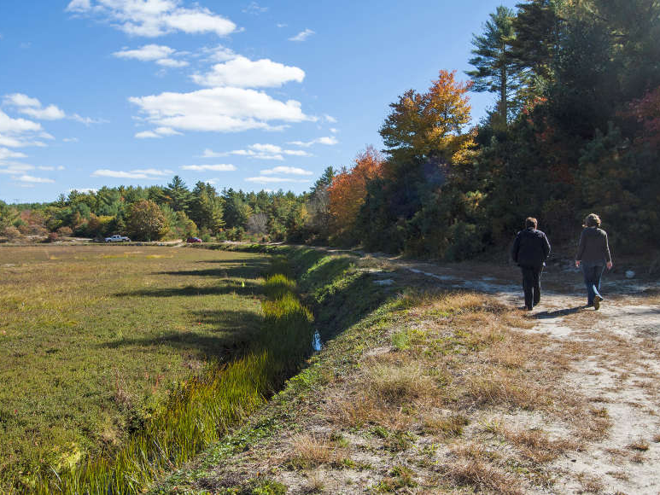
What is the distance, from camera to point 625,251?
594 inches

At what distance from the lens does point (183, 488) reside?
401cm

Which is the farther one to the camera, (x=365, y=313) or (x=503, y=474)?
(x=365, y=313)

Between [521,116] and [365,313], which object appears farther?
[521,116]

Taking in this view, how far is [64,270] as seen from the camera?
1149 inches

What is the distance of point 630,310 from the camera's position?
8.54m

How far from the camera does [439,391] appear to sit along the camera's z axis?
515 centimetres

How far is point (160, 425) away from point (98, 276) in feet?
74.1

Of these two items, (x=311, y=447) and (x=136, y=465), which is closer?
(x=311, y=447)

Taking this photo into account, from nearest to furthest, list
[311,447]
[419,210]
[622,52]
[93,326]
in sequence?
1. [311,447]
2. [93,326]
3. [622,52]
4. [419,210]

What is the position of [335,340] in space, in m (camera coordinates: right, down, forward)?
(0.14, 2.49, 10.23)

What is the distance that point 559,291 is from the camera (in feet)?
38.0

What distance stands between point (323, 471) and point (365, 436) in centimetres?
74

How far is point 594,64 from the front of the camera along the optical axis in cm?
1734

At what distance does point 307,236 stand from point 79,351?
187 feet

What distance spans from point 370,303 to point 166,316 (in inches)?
291

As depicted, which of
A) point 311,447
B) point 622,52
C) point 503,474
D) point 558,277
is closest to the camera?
point 503,474

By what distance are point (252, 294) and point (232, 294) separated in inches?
39.3

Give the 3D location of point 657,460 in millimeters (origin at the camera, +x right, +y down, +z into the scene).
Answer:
(2881, 1877, 3388)

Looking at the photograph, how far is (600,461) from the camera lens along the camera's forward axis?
3.44 meters

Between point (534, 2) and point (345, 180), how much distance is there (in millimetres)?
28121

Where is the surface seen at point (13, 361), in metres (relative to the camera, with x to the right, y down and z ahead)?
(-7.26, 2.62, 8.77)

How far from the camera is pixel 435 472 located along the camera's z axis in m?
3.54
